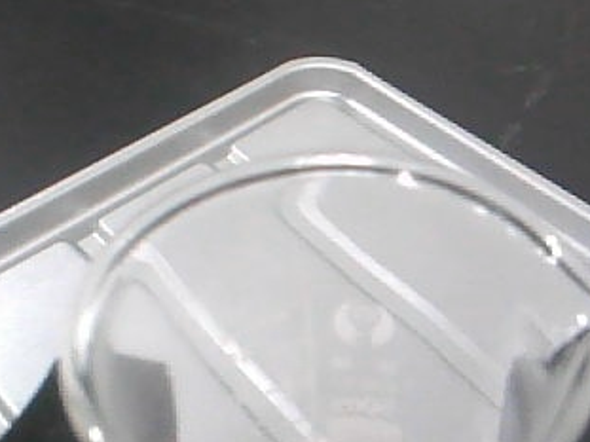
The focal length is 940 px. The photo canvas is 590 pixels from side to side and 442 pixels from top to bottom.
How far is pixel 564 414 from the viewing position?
9.8 centimetres

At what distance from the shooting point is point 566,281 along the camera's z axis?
11.9 centimetres

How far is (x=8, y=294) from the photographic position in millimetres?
237

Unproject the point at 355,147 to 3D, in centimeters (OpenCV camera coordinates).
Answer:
(1.8, -2.2, 28.1)

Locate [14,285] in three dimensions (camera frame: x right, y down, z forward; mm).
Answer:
(-70, 16, 239)

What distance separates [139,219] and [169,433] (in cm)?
2.6

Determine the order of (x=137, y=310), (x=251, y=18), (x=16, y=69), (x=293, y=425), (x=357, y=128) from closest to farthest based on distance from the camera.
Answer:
1. (x=137, y=310)
2. (x=293, y=425)
3. (x=357, y=128)
4. (x=16, y=69)
5. (x=251, y=18)

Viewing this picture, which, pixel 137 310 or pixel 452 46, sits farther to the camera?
pixel 452 46

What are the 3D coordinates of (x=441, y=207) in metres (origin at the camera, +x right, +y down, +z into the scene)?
(0.020, -0.002, 0.130)

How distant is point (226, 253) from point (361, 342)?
2.70 inches

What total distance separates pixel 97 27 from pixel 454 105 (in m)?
0.130

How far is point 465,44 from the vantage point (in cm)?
33.2

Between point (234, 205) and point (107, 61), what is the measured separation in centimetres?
19.5

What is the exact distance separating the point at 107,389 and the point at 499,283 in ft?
0.177

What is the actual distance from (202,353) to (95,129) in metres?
0.094

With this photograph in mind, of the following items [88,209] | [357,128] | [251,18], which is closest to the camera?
[88,209]

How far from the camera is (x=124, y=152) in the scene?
0.909ft

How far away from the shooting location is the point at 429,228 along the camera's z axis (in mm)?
131

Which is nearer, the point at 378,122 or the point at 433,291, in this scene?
the point at 433,291

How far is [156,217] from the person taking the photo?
0.125m

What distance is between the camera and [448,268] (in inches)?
5.20

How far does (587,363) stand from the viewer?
104mm

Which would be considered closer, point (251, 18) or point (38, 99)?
point (38, 99)
